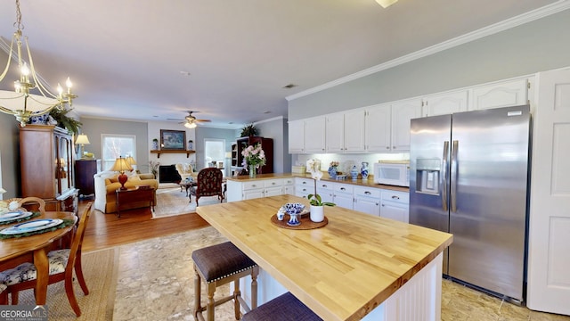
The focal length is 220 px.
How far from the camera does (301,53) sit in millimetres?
2889

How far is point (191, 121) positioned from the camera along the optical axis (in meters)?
6.34

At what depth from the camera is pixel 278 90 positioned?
179 inches

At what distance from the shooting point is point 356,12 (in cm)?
206

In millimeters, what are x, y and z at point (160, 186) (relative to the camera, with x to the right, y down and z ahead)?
(-4936, 1044, 8602)

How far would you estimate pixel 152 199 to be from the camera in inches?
216

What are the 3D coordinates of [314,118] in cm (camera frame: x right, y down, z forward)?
(62, -88, 450)

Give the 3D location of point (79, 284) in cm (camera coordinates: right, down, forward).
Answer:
(-210, 127, 222)

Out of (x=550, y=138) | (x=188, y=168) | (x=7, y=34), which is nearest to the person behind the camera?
(x=550, y=138)

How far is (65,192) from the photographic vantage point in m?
3.70

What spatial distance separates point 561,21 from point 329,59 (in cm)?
219

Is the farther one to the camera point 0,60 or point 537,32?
point 0,60

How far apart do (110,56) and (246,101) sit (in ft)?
9.36

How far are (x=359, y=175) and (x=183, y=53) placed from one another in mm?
3360

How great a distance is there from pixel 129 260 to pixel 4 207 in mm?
1322

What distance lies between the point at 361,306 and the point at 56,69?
5010 millimetres

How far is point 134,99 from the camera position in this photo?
205 inches

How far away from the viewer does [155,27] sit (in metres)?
2.25

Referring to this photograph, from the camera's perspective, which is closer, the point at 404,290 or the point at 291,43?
the point at 404,290

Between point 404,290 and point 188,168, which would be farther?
point 188,168

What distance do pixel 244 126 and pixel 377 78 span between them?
23.6 ft

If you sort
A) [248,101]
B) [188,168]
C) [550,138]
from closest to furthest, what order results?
[550,138]
[248,101]
[188,168]

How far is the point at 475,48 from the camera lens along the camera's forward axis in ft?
8.08
